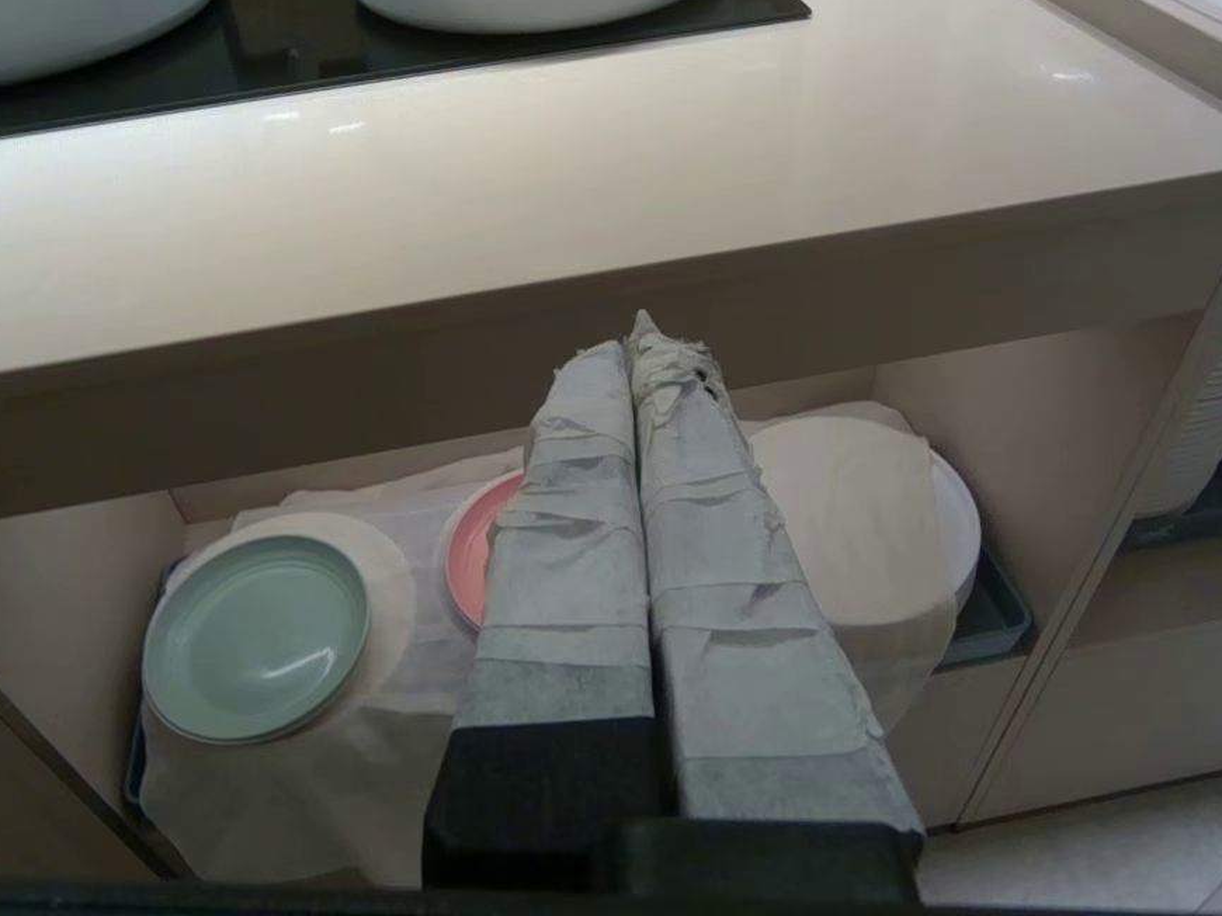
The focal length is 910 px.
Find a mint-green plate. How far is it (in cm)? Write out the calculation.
Pixel: (261, 625)
Opposite edges: (147, 696), (364, 587)
Size in pixels = sqrt((364 - 147)^2 + (696 - 587)^2) = 243 px
Physical size ≈ 18.9 cm
Distance = focal length * physical size / size in pixels = 910 * 18.9 / 243 = 70.8 cm
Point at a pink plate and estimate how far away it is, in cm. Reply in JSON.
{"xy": [461, 576], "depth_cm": 77.2}
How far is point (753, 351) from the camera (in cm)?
47.2
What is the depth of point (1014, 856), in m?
1.033
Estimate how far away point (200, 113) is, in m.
0.590
